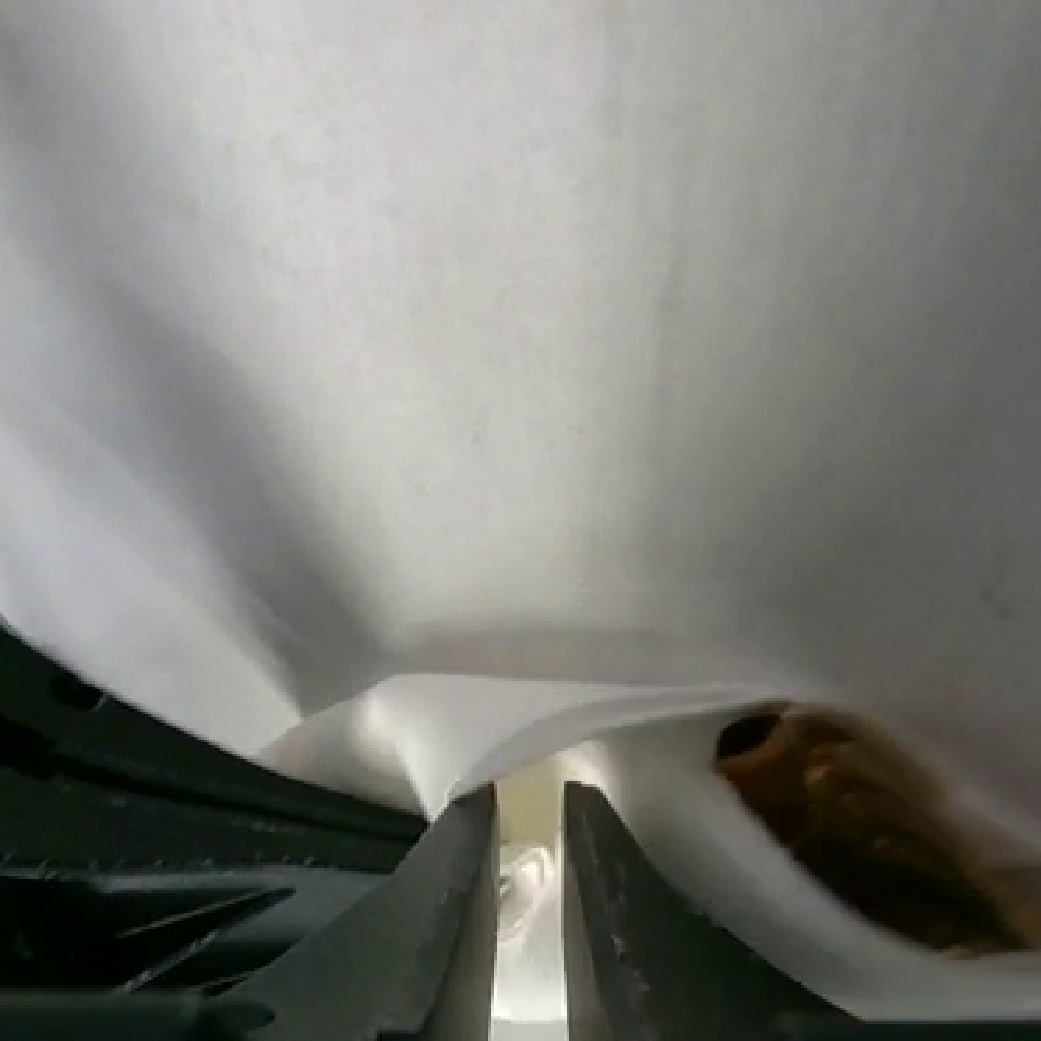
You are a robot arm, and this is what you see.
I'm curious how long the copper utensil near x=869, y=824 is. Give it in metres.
0.034
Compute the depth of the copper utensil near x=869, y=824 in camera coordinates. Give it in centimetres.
11.2
